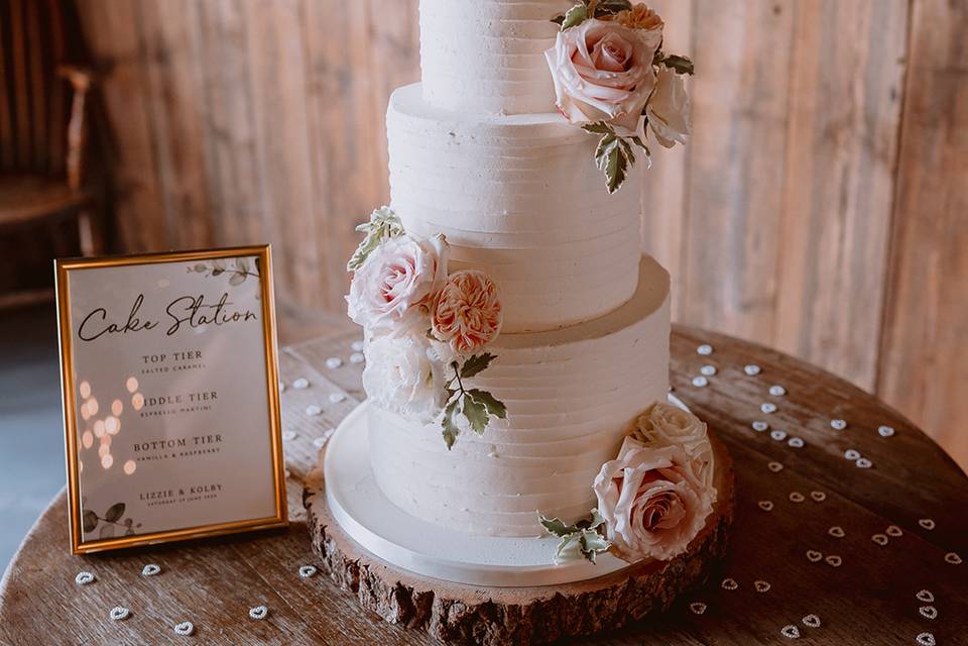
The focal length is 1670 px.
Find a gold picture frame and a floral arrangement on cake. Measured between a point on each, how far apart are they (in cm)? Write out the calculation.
Gold picture frame: pixel (73, 414), depth ≈ 137.4 cm
Floral arrangement on cake: pixel (422, 328), depth ≈ 127.2 cm
Gap across the image ≈ 30.1 cm
Depth gap = 137.4 - 127.2 = 10.2 cm
Total distance = sqrt(gap across the image^2 + depth gap^2) = sqrt(30.1^2 + 10.2^2) = 31.8 cm
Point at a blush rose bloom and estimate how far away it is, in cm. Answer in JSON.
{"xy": [651, 501], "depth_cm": 130.3}
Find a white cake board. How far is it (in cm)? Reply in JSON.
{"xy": [430, 537], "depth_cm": 135.2}
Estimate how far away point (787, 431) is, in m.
1.589
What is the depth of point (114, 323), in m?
1.371
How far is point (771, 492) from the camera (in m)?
1.489
